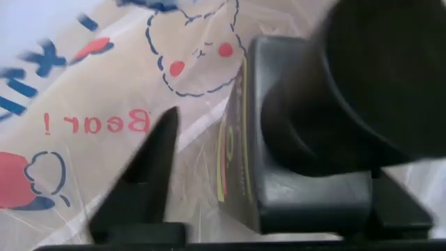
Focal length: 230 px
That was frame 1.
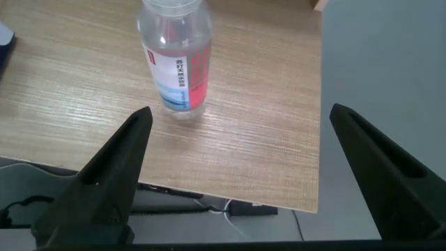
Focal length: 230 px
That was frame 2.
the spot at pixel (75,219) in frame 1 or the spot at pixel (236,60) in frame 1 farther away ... The spot at pixel (236,60) in frame 1.
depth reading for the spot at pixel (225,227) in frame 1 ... 15cm.
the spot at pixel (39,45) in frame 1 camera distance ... 13cm.
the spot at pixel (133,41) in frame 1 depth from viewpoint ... 15cm.
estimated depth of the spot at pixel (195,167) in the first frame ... 16cm.
